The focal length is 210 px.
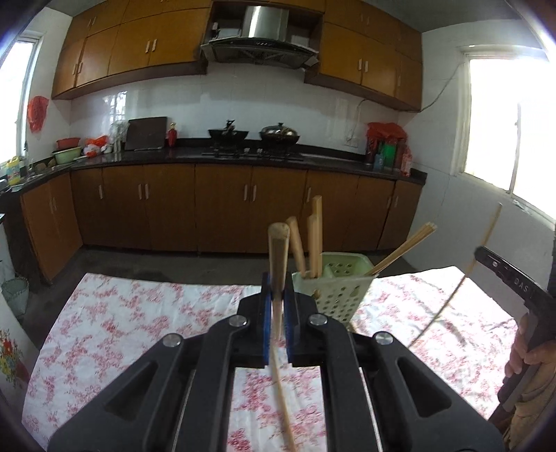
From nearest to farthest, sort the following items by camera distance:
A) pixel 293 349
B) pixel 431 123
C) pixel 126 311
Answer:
pixel 293 349
pixel 126 311
pixel 431 123

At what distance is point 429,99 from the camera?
1.38m

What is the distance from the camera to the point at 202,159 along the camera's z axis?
1.27 m

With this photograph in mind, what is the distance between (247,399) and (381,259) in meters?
1.88

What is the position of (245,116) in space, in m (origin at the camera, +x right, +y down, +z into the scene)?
(-0.273, -0.980, 1.704)

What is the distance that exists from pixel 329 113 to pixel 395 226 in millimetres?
1244

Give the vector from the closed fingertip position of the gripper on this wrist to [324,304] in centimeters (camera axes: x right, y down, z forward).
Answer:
(7.7, 9.0, 19.3)

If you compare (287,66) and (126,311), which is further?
(287,66)

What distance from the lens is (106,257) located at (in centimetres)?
134.0

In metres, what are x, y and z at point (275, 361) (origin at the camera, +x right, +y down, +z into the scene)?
(-0.001, 0.220, 0.301)

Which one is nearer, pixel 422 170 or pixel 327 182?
pixel 327 182

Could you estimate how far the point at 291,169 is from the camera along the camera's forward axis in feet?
4.63

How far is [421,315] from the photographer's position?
405mm

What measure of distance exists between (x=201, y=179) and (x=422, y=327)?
1384 millimetres

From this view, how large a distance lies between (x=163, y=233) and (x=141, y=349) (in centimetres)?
133.4

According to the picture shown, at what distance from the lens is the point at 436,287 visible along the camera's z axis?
0.51 m

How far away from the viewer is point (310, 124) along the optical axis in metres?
1.83

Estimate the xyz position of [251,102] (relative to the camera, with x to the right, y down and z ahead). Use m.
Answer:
(-0.226, -1.100, 1.658)

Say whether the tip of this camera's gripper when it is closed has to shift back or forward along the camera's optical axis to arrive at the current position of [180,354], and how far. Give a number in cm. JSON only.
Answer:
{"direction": "back", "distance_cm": 7.2}

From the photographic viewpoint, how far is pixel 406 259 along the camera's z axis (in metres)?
1.86

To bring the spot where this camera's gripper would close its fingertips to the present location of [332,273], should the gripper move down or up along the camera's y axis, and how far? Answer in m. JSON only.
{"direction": "down", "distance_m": 0.046}

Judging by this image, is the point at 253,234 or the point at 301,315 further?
the point at 253,234

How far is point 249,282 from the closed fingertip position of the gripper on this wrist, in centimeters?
136.8

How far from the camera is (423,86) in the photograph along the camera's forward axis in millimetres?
1399

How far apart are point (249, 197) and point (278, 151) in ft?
1.51

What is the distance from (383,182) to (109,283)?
5.880 ft

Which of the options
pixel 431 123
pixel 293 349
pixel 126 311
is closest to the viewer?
pixel 293 349
